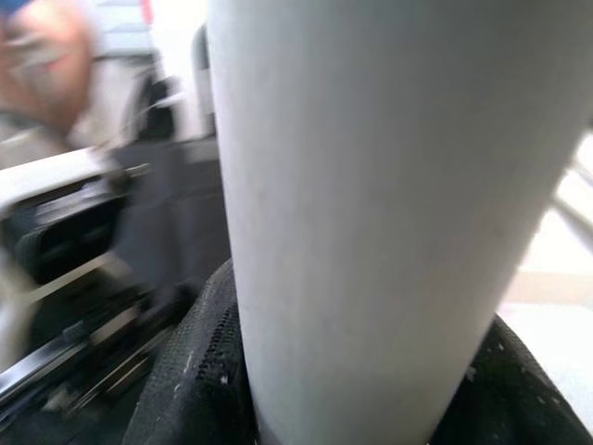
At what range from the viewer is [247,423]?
58 mm

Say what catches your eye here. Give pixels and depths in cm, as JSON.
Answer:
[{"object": "leg", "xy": [371, 212], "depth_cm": 4.9}]

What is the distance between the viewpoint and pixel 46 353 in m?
0.141

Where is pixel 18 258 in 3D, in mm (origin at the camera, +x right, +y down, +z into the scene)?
(-94, 13, 126)

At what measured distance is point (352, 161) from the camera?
0.152ft

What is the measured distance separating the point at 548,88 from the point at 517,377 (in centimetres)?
4.5

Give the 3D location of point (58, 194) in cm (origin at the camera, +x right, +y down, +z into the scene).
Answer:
(-8.4, -0.9, 13.2)

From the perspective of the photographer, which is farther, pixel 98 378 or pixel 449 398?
pixel 98 378

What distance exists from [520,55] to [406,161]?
16mm

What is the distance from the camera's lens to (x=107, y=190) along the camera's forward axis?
0.469ft

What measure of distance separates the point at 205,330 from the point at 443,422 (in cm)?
4.3

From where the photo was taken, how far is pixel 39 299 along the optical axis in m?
0.138

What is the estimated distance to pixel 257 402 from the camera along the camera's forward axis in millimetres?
61

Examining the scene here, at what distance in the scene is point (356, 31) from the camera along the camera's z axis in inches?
1.56

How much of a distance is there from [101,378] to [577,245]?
0.336m

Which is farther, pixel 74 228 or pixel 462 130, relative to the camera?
pixel 74 228

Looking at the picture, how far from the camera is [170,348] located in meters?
0.060
